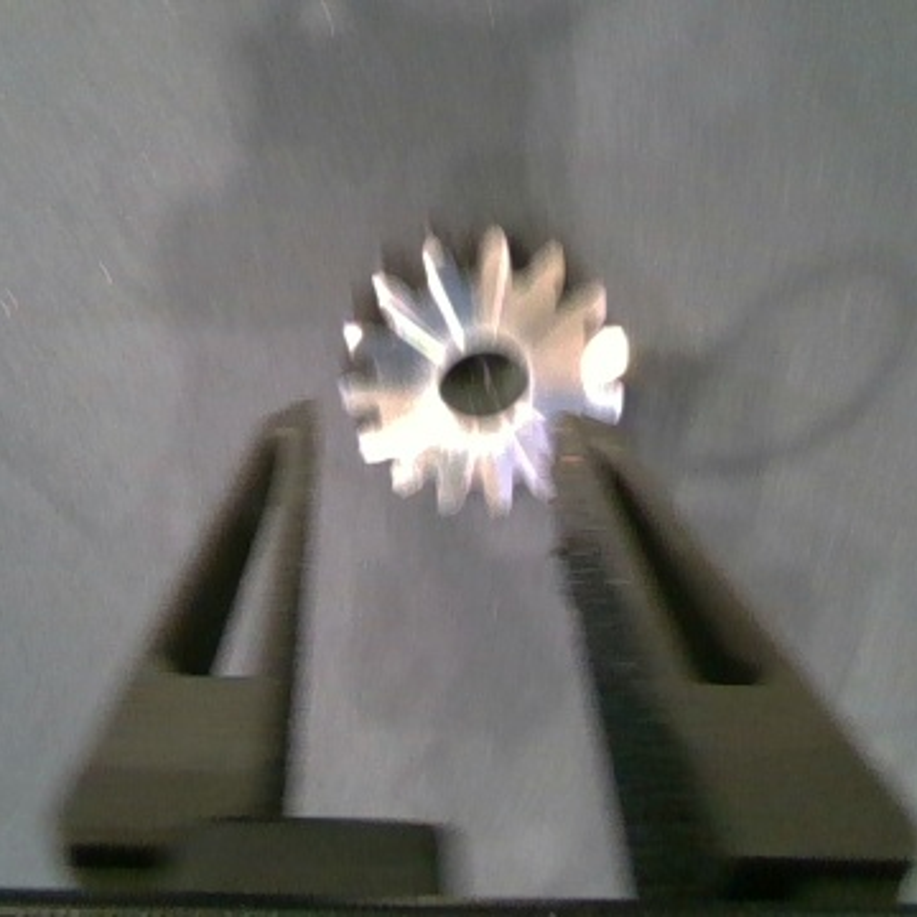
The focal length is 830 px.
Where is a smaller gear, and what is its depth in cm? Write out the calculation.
Pixel: (490, 357)
Opposite edges: (390, 465), (564, 271)
Size in the image = sqrt((564 - 390)^2 + (465 - 271)^2) = 261 px
Actual size: about 5.4 cm
Distance = focal length * actual size / size in the image = 830 * 5.4 / 261 = 17.2 cm
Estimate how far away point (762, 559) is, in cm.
19.9
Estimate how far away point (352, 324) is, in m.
0.174
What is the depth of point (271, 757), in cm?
7.2
